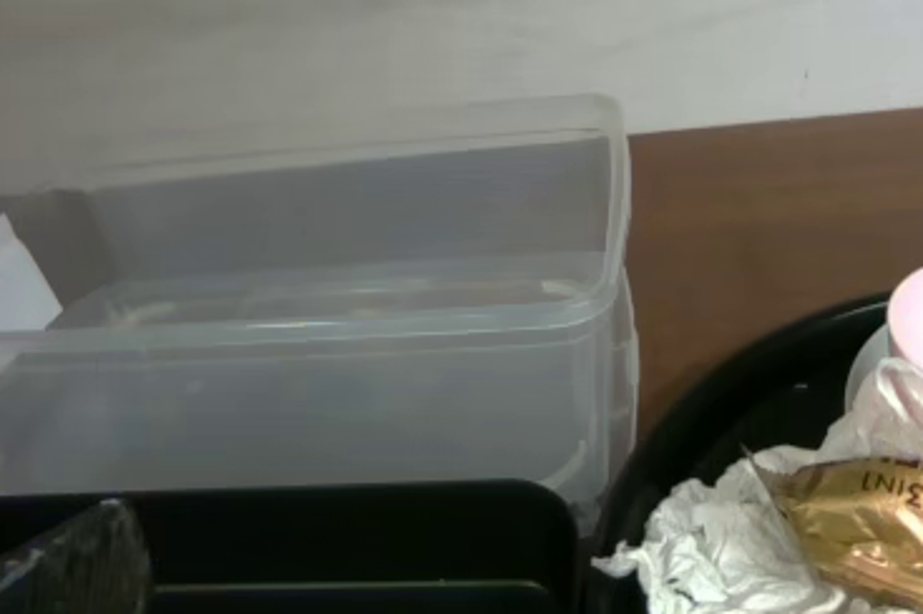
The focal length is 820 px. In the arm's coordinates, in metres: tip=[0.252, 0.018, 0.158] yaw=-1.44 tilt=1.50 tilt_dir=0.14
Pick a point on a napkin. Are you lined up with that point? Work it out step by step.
Napkin: pixel (750, 564)
Where the gripper would land, going straight down: below the image
Offset right in the image ≈ 0.049 m
Offset up in the image ≈ 0.114 m
Image right, in the arm's axes = (cos(yaw), sin(yaw)) = (cos(-1.44), sin(-1.44)) = (0.130, -0.991)
Image up, in the arm's axes = (-sin(yaw), cos(yaw)) = (0.991, 0.130)
Move = offset right × image right + offset up × image up = 0.049 × (0.130, -0.991) + 0.114 × (0.991, 0.130) = (0.119, -0.034) m
Goal = tip + move = (0.252, 0.018) + (0.119, -0.034) = (0.371, -0.016) m
Distance to move = √(0.119² + (-0.034)²) = 0.124 m
Lined up (within 0.02 m)? 0.124 ≥ 0.02, so no
